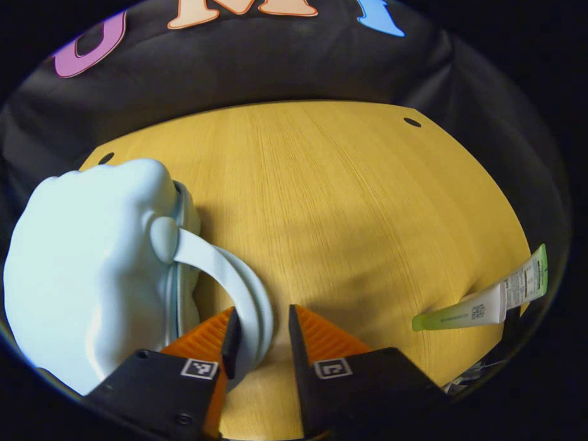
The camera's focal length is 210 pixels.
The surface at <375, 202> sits 23 centimeters from the camera.
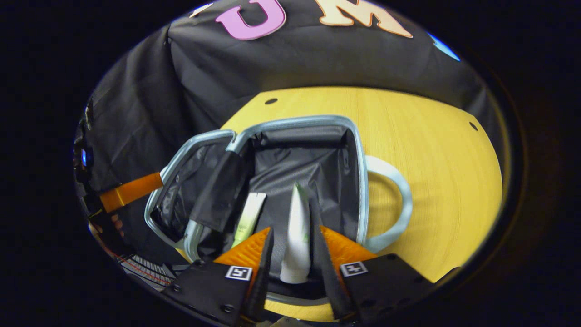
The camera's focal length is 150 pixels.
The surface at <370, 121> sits 33 centimeters from the camera.
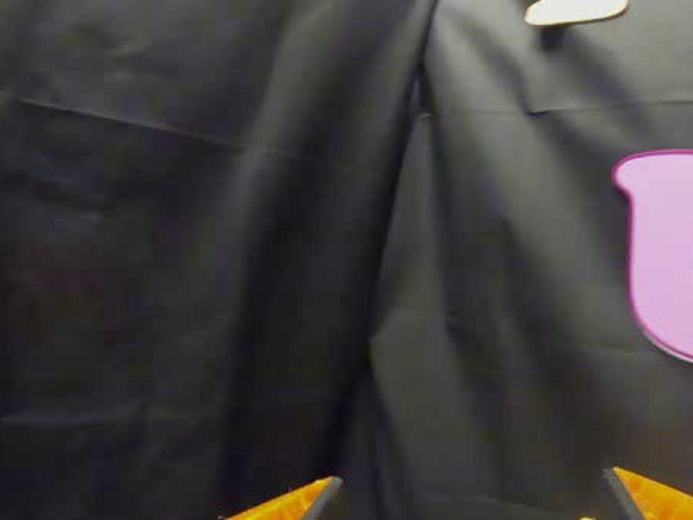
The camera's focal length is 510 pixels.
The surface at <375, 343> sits 83 centimeters from the camera.
